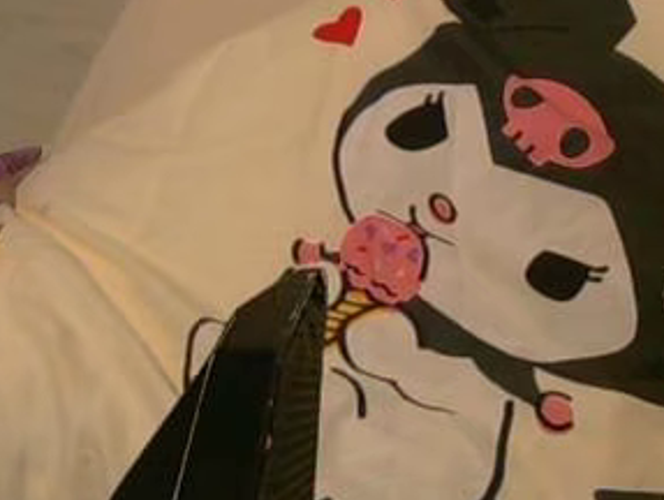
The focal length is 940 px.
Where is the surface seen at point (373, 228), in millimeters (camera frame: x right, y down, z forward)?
(14, -7, 293)

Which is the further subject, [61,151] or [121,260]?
[61,151]

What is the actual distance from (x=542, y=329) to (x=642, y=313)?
3.0cm

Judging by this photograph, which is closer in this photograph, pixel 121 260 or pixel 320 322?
pixel 320 322

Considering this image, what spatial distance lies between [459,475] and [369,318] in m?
0.05

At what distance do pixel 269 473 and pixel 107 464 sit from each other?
0.636ft

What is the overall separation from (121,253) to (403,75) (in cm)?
11.1

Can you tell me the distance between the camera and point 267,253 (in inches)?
11.68

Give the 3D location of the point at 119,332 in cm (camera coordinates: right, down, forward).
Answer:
(-6.1, 2.4, 28.5)

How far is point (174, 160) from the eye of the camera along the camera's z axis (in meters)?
0.34

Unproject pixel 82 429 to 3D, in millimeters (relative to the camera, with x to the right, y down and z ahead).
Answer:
(-67, 48, 269)

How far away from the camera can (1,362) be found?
0.28m

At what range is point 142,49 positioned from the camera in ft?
1.66

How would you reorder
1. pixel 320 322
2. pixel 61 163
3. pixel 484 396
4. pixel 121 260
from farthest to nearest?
pixel 61 163, pixel 121 260, pixel 484 396, pixel 320 322

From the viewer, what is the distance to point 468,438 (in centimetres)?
24.6

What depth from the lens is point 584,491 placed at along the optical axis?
23.5 cm

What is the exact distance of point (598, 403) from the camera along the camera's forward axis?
0.815 ft

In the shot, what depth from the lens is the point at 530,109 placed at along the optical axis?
12.02 inches

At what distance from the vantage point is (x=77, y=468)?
0.872 feet

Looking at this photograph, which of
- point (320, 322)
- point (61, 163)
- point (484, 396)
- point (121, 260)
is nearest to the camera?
point (320, 322)

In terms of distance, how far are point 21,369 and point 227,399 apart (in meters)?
0.21

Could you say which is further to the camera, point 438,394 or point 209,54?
point 209,54

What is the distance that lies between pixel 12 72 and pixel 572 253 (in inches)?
35.79
